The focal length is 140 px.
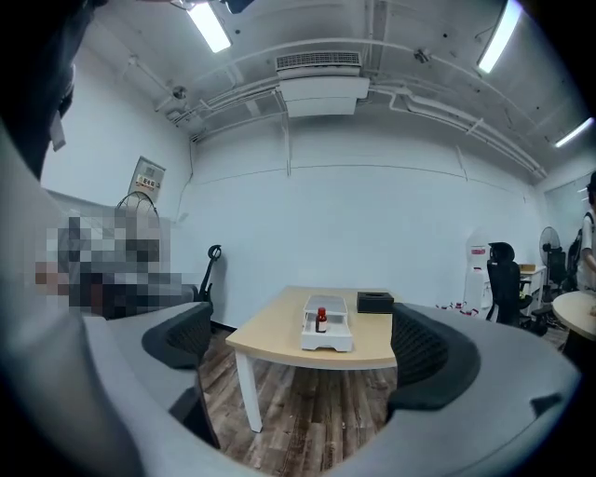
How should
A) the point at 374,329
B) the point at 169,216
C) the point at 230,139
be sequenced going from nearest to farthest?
1. the point at 374,329
2. the point at 169,216
3. the point at 230,139

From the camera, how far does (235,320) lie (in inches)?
61.39

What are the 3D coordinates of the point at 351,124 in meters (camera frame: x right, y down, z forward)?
(0.740, -1.541, 1.559)

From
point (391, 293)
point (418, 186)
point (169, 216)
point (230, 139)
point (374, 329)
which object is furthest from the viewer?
point (230, 139)

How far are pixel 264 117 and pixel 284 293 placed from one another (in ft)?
7.611

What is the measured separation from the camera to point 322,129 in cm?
162.6

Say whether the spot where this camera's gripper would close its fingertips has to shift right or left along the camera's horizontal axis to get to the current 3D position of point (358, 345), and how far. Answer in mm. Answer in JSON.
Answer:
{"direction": "right", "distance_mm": 231}

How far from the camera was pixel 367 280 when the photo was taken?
1.327 metres

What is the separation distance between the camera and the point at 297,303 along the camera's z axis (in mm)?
906

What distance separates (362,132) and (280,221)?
160.0 cm

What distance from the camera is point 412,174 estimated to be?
1.342 m

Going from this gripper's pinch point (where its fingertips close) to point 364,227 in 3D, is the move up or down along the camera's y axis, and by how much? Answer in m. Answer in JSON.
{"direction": "up", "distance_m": 0.146}

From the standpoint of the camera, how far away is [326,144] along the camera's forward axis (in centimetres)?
158.8

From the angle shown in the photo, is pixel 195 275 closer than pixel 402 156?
No

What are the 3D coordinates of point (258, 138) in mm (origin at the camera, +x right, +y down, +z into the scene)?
(-577, -1449, 1789)

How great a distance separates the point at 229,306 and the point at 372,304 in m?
1.652

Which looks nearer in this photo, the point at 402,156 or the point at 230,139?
the point at 402,156

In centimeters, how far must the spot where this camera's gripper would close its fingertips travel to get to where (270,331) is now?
56.1

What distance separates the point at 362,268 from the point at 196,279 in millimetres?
2199

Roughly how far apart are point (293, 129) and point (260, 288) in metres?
2.162

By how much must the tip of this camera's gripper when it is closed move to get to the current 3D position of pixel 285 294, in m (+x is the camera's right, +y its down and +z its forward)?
(-0.093, 0.424, 0.992)

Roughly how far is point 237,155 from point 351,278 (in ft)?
7.344

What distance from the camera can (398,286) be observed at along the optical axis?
1254 millimetres

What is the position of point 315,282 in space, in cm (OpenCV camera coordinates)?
(18.5, 48.4, 142.7)

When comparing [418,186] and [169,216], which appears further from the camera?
[169,216]

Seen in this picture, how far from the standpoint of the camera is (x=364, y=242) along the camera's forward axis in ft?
4.525

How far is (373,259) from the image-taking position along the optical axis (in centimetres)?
134.0
